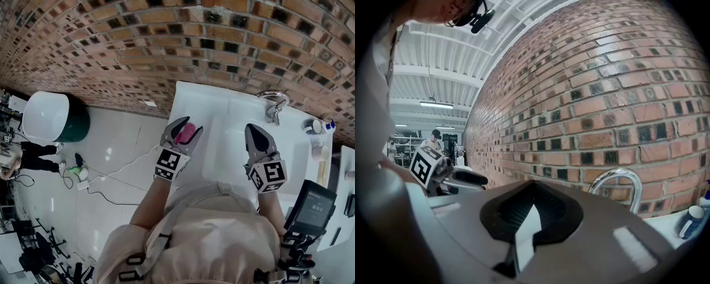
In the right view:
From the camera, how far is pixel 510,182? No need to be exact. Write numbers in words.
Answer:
Fifty-seven centimetres.
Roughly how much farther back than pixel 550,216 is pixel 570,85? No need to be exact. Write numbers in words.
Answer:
Twenty-two centimetres.
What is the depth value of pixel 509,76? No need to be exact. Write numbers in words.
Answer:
Sixty-five centimetres.
